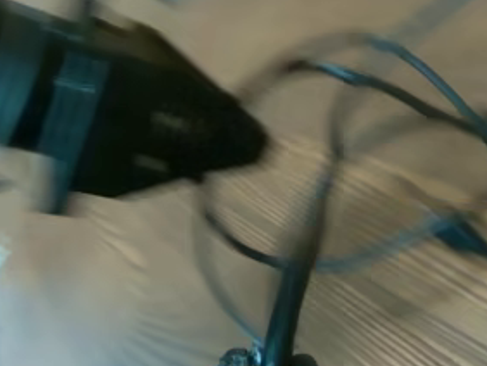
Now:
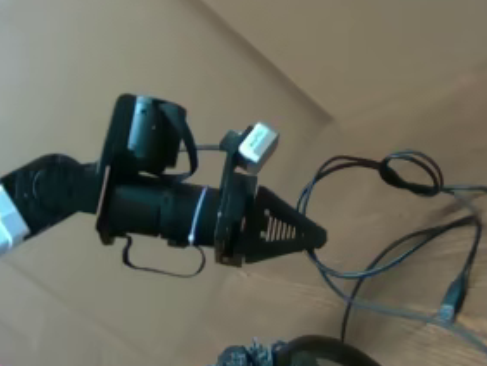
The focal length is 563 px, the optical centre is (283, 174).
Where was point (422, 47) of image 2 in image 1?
out of view
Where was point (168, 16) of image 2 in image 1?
out of view
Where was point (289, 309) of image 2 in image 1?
hidden
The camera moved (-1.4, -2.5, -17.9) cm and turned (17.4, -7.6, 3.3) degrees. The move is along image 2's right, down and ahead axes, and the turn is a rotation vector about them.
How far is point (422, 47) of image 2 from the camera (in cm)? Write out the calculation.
Same point in image 1: out of view, so can't triangulate
Estimated depth ~ 82.9 cm
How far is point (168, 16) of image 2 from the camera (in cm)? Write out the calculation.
Same point in image 1: out of view, so can't triangulate
Estimated depth ~ 113.5 cm
